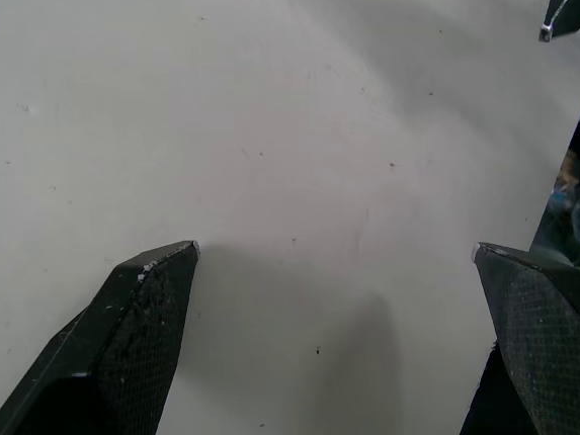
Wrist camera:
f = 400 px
Can you tell how far the spot at pixel column 233, row 374 is from the camera?
Options: 28 millimetres | 50 millimetres | 163 millimetres | 90 millimetres
90 millimetres
Can you tell how far the spot at pixel column 392, row 168 is from the camera?
Options: 498 millimetres | 263 millimetres | 139 millimetres
139 millimetres
Can you tell how far the spot at pixel column 407, row 144 is from the camera?
Options: 148 millimetres | 494 millimetres | 330 millimetres | 221 millimetres
148 millimetres
